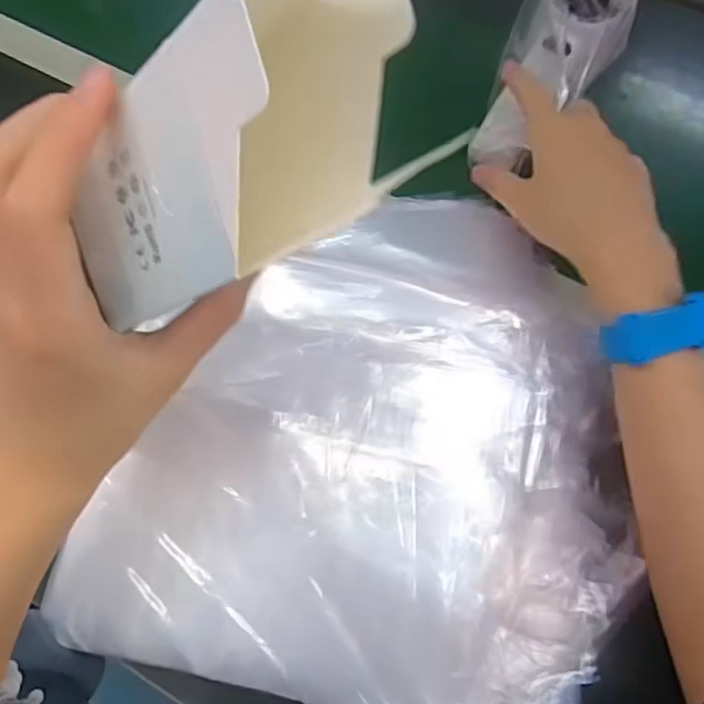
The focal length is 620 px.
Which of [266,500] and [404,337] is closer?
[266,500]

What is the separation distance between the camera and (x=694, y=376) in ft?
1.024

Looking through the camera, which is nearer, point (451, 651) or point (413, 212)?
point (451, 651)

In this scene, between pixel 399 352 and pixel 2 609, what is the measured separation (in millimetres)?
236

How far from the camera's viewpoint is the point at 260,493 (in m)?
0.333

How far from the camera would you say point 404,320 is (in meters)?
0.382

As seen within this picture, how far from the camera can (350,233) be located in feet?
1.397

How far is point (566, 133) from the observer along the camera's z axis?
38.9 cm

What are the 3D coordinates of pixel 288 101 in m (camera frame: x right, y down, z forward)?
(-0.018, -0.064, 0.163)

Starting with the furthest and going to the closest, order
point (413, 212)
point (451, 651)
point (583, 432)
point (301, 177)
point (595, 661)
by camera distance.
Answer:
point (413, 212), point (583, 432), point (595, 661), point (451, 651), point (301, 177)

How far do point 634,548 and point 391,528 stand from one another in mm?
124

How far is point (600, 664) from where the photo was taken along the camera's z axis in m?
0.343

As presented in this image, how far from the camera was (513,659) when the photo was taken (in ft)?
1.064

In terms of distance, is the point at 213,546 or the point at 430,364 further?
the point at 430,364

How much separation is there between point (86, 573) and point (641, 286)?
0.327 meters

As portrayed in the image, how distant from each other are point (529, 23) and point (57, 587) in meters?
0.486

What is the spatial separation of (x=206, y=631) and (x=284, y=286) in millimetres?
208

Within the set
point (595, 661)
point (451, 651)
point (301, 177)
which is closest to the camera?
point (301, 177)

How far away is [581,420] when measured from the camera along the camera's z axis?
0.378m

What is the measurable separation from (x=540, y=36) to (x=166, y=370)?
15.02 inches

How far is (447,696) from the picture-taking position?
0.993 feet

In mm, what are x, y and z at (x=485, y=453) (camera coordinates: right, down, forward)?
(69, 56, 344)

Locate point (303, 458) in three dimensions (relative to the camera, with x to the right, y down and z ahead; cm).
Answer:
(-2.9, 5.9, 33.5)
